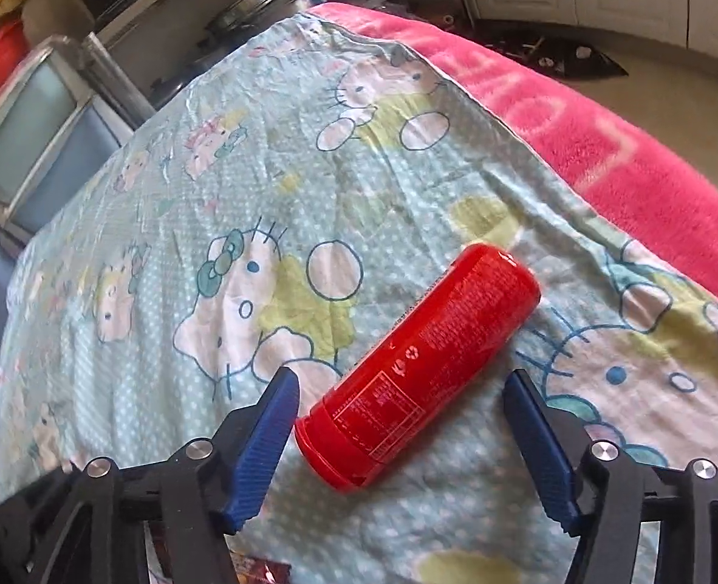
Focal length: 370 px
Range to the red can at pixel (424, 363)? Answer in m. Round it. Estimated at 0.11 m.
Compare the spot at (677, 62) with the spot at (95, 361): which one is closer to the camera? The closer one is the spot at (95, 361).
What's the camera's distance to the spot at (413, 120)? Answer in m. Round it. 0.20 m from the camera.
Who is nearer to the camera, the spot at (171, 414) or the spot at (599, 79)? the spot at (171, 414)
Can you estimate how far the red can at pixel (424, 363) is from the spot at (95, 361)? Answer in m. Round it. My estimate is 0.26 m.
